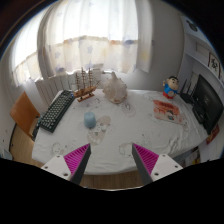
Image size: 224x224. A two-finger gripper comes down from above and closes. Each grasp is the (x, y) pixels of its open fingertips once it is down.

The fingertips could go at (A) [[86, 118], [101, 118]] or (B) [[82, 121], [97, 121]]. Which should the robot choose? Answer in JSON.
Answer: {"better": "B", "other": "finger_hits_object"}

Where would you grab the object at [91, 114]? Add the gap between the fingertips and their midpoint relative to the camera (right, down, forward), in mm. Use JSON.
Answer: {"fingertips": [[82, 120], [97, 120]], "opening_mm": 82, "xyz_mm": [-118, 48, 462]}

